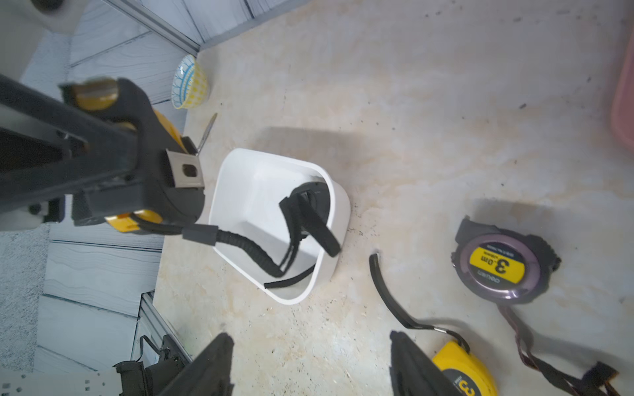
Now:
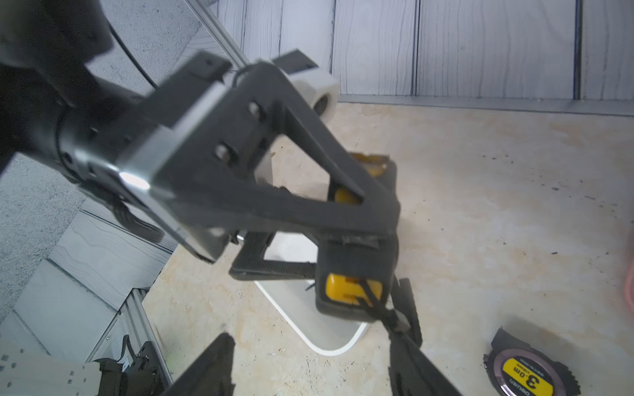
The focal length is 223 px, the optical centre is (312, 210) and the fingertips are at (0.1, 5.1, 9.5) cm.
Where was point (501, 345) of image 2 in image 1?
[465, 237]
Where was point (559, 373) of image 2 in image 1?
[531, 247]
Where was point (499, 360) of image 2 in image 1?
[465, 255]
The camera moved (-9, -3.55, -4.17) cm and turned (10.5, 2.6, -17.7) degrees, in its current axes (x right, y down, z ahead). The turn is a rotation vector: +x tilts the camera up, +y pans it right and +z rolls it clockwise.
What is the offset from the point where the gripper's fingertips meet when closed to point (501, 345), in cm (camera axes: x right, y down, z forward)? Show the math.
Match in image 1: (465, 237)
Lens distortion: small
Without the rotation = (465, 237) rotated by (-10.5, -2.6, 17.7) degrees = (437, 324)
Parallax in x = 437 − 501 = -64 px
Pixels from centre = 437 − 312 = 125 px
Depth = (focal length × move right − pixels from centre × move ahead) ÷ parallax = (223 × (-9) − 125 × (-4.17)) ÷ (-64) = (-2007 − (-521.25)) ÷ (-64) = -1485.75 ÷ (-64) = 23.2 cm
Right of the camera ≈ 19.8 cm
Down from the camera ≈ 13.1 cm
From the fingertips = (right, down, depth) − fingertips = (19.8, 13.1, 23.2) − (0.1, 5.1, 9.5) = (19.7, 8.0, 13.7) cm
Between the fingers? no
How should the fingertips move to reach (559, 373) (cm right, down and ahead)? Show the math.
Match in image 1: (531, 247)
Lens distortion: small
Without the rotation = (531, 247) rotated by (-10.5, -2.6, 17.7) degrees = (499, 355)
Parallax in x = 499 − 559 = -60 px
Pixels from centre = 499 − 312 = 187 px
Depth = (focal length × move right − pixels from centre × move ahead) ÷ parallax = (223 × (-9) − 187 × (-4.17)) ÷ (-60) = (-2007 − (-779.79)) ÷ (-60) = -1227.21 ÷ (-60) = 20.5 cm
Right of the camera ≈ 22.9 cm
Down from the camera ≈ 14.0 cm
From the fingertips = (right, down, depth) − fingertips = (22.9, 14.0, 20.5) − (0.1, 5.1, 9.5) = (22.8, 8.9, 11.0) cm
Between the fingers? no
